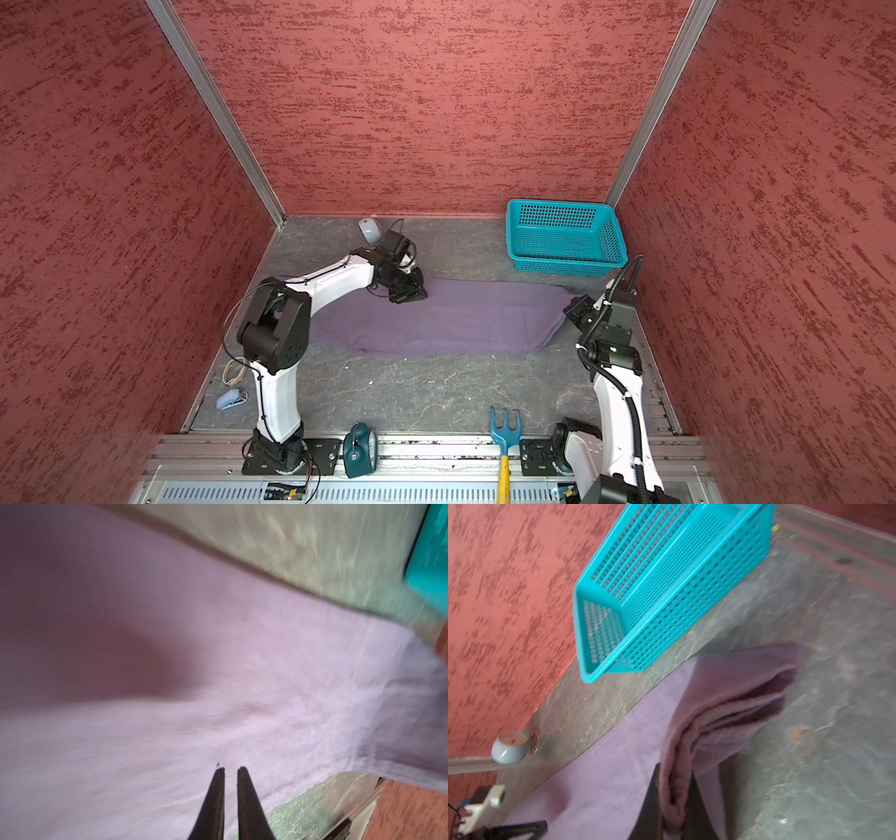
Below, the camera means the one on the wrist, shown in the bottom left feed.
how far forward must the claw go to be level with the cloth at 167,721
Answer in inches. 1.5
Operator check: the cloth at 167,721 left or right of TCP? left
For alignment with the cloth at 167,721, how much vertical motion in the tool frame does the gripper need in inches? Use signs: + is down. -0.1
